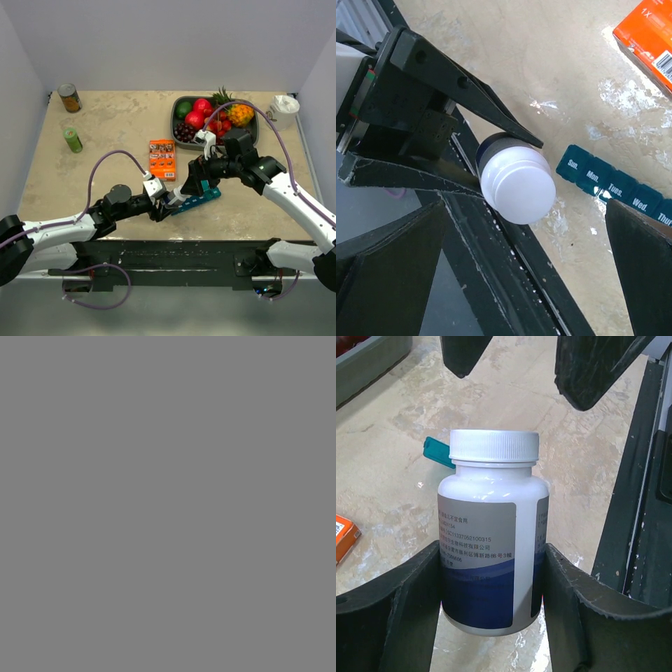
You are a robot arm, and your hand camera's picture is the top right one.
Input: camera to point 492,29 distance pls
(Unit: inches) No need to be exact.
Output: Around 16in.
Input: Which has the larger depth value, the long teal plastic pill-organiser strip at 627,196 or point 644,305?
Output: My answer is the long teal plastic pill-organiser strip at 627,196.
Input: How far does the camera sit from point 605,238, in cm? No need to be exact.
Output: Around 31cm.
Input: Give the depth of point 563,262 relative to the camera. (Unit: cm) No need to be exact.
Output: 34cm or so.
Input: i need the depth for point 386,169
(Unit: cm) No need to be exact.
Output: Depth: 18cm.
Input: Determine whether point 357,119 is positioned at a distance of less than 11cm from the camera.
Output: nope
